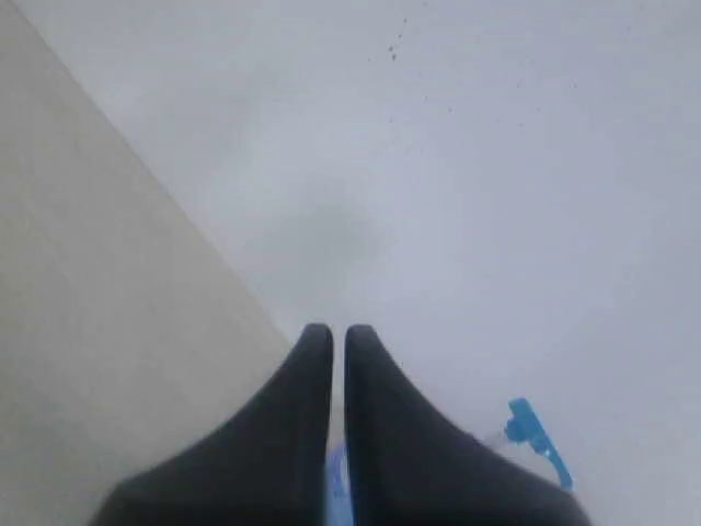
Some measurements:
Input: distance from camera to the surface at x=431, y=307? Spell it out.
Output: Seventy-eight centimetres.
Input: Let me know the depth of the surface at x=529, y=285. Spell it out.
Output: Seventy-eight centimetres.
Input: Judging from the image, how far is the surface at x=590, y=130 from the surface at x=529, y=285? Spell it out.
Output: Twenty-three centimetres.
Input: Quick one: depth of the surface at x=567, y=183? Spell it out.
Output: Seventy-two centimetres.
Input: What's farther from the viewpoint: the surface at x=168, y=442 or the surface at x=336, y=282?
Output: The surface at x=336, y=282.
